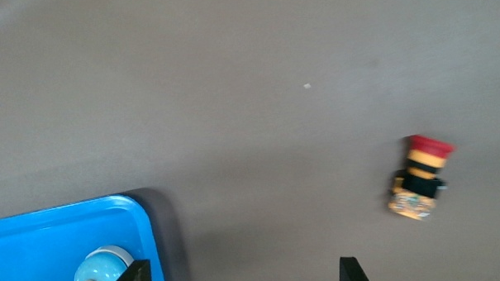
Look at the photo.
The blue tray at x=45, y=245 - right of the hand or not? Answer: nope
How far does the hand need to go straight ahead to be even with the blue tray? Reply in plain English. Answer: The fingertips would draw level with the blue tray after a forward move of 20.5 cm.
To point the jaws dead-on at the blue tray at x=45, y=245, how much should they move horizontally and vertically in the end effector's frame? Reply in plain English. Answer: The alignment correction needed for the blue tray at x=45, y=245 in the gripper's frame is 24.9 cm left and 7.9 cm down.
